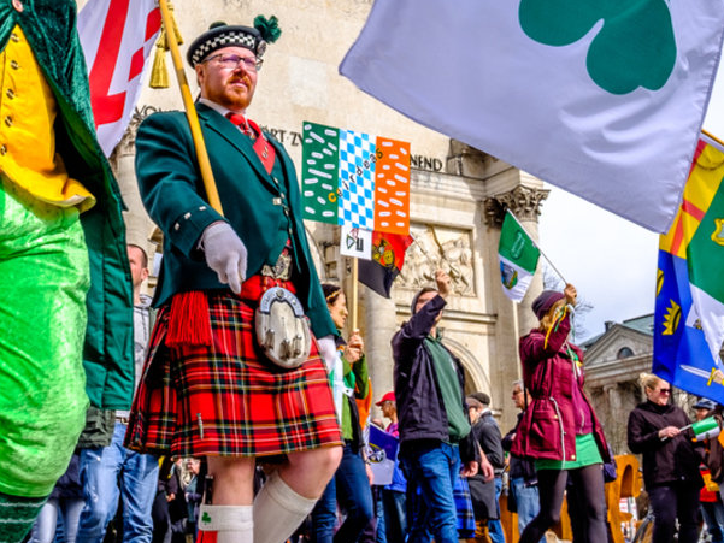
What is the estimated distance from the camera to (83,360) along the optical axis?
310 cm

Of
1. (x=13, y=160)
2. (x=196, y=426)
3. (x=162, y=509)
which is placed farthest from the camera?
(x=162, y=509)

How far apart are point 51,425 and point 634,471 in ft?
54.1

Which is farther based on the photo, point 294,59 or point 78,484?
point 294,59

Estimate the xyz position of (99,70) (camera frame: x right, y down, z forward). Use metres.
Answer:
(-1.60, -1.23, 7.73)

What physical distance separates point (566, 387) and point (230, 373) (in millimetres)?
4826

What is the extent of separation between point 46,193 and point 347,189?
48.4 feet

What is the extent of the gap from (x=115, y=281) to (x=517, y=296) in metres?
10.7

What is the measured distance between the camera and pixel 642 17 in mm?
3138

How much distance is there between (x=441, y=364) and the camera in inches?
344

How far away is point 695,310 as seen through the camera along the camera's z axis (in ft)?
31.6

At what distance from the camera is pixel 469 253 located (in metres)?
30.5

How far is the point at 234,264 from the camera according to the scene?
3754 mm

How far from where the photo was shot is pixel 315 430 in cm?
412

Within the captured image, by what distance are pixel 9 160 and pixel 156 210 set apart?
126 cm

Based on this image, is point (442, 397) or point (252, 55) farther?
point (442, 397)

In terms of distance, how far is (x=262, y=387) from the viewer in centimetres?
406

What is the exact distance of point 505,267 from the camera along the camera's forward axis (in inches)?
505

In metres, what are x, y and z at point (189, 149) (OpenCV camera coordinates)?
(-0.58, -0.41, 4.26)

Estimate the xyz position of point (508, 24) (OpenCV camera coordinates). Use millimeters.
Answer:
(359, -605, 3143)

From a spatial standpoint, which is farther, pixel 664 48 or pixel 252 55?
pixel 252 55

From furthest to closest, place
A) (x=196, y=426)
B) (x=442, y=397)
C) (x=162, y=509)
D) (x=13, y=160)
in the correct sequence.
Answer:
(x=162, y=509)
(x=442, y=397)
(x=196, y=426)
(x=13, y=160)

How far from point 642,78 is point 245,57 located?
180 centimetres
